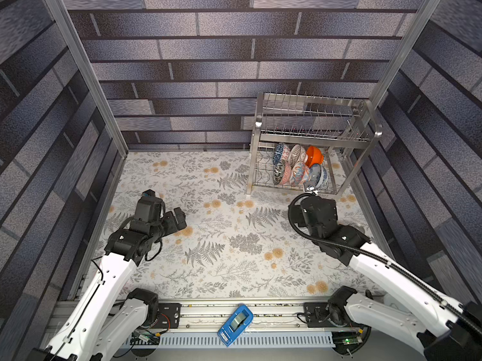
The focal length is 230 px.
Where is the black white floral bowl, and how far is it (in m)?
(278, 169), 1.094 m
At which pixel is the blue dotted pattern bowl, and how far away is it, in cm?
(279, 149), 116.1 cm
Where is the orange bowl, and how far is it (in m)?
(314, 156), 1.062 m
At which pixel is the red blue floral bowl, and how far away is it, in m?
(299, 175), 1.079 m
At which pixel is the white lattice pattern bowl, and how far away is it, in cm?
(295, 153), 115.8 cm
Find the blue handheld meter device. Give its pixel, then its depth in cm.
(240, 318), 70.2 cm
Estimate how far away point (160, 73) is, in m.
0.952
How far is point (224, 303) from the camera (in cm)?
79.3
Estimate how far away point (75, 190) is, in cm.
86.5
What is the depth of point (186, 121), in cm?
113.8
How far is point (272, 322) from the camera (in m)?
0.747
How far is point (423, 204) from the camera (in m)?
0.785
